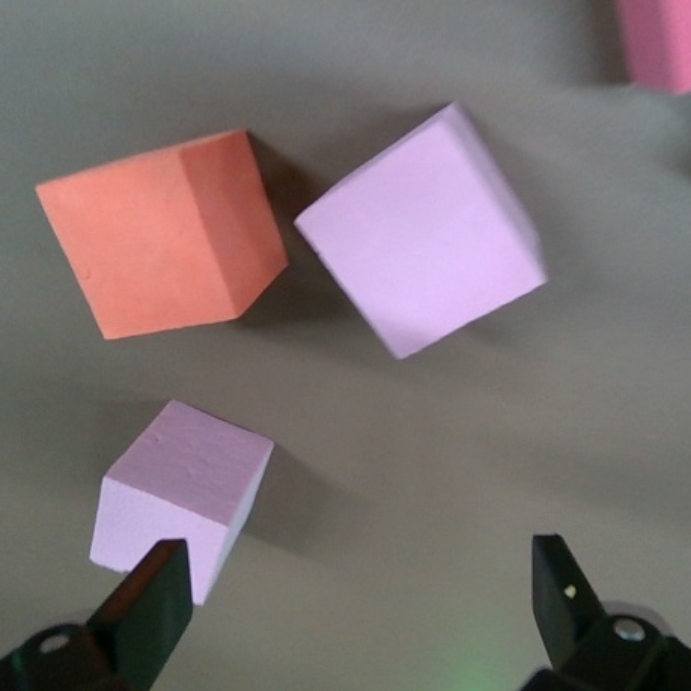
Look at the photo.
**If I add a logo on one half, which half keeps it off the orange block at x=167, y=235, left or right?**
Right

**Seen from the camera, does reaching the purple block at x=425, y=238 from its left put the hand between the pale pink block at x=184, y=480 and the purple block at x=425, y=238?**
Yes

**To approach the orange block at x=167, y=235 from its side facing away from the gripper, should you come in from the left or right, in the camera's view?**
Left

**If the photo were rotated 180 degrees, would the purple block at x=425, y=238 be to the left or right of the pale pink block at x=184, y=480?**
Left

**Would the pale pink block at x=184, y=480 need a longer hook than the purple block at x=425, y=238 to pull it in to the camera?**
Yes

